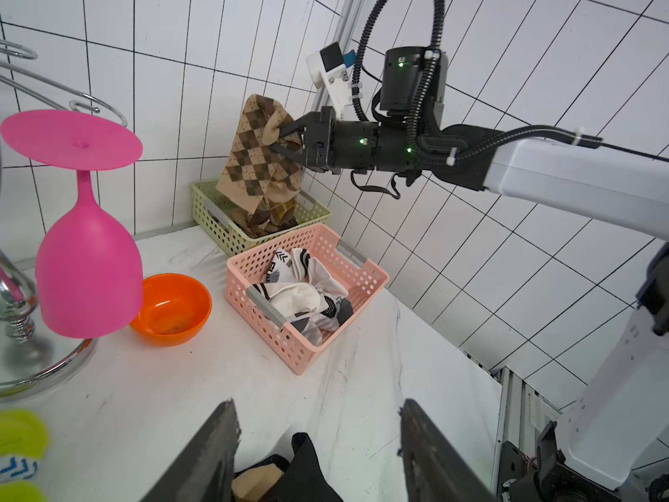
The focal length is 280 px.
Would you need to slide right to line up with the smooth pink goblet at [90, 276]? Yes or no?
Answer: No.
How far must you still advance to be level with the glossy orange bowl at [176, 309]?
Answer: About 0.292 m.
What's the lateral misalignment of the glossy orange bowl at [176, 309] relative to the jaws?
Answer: 0.206 m left.
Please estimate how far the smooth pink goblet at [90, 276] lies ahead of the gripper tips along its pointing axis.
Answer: About 0.136 m.
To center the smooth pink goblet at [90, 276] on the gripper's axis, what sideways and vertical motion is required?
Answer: 0.180 m left; 0.033 m down.
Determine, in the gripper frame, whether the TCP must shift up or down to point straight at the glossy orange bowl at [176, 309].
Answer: Down.
